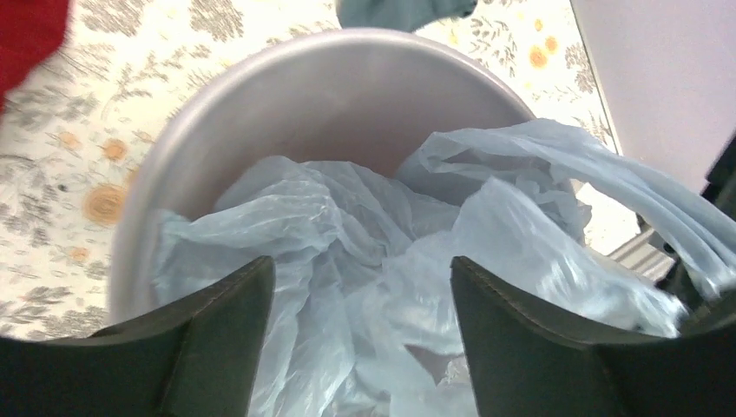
> Find which of pixel (710, 24) and pixel (492, 311) lies farther from the camera. Tell me briefly.
Pixel (710, 24) is the farther one.
> Tell me how far into the scene pixel (555, 69) sits, measured from the camera. Tell me briefly.
Looks like 59.3 cm.
> dist pixel (670, 69) to pixel (492, 311)? Tell me briefly.
Around 71.8 cm, point to point.
> Compare the depth of pixel (93, 207) and pixel (670, 69). Which is farther? Tell me briefly.
Pixel (670, 69) is the farther one.
